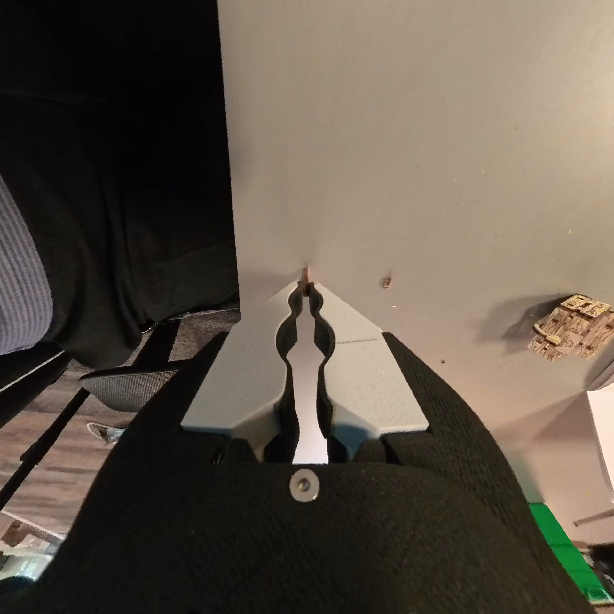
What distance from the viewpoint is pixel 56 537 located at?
406.5 centimetres

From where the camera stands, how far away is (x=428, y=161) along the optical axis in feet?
0.388

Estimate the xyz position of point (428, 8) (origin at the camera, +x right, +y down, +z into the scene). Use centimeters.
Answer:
(4.2, -10.3, 8.9)

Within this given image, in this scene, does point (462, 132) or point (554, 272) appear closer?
point (462, 132)

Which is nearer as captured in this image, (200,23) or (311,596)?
(311,596)

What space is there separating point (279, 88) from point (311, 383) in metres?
0.201

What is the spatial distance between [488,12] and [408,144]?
4.3 cm

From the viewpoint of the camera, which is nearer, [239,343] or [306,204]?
[239,343]

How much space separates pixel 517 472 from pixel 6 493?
96.5cm

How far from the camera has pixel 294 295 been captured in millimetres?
120

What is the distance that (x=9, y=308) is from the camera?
0.193 metres

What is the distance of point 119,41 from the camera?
0.161 m

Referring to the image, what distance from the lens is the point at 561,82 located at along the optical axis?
0.327 feet

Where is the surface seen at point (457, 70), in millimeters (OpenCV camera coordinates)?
(58, -91, 99)

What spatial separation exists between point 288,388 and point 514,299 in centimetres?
16.7

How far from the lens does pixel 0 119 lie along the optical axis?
0.149 metres

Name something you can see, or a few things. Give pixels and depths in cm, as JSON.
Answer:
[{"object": "table", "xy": [398, 133], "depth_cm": 11.2}, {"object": "partly built wooden block", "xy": [571, 327], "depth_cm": 14.7}]

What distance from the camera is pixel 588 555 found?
1.086 m
